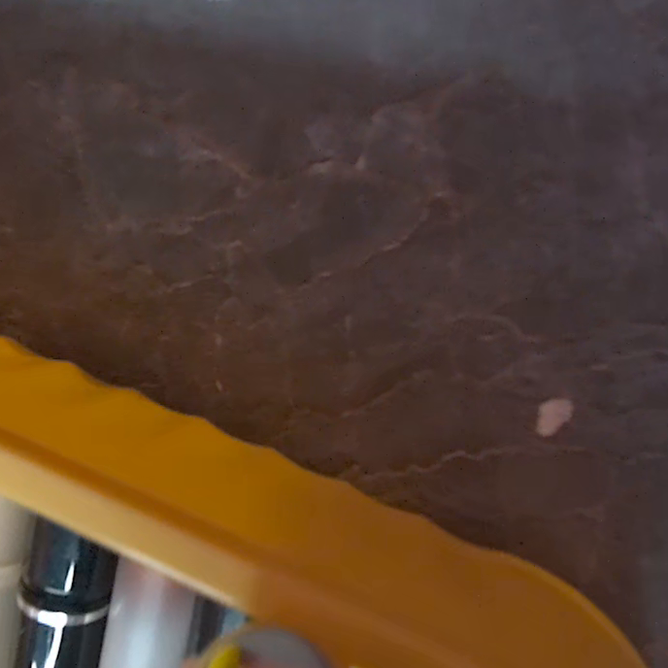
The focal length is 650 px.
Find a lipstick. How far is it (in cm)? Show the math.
Position in the image: (68, 578)
Edges: (17, 643), (98, 658)
Size in the image = sqrt((98 - 17)**2 + (658 - 643)**2) = 82 px
Real size ~ 1.7 cm
Depth = focal length * real size / size in the image = 650 * 1.7 / 82 = 13.5 cm
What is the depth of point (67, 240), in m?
0.145
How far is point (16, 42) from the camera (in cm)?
14.1
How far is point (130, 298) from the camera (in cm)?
14.3
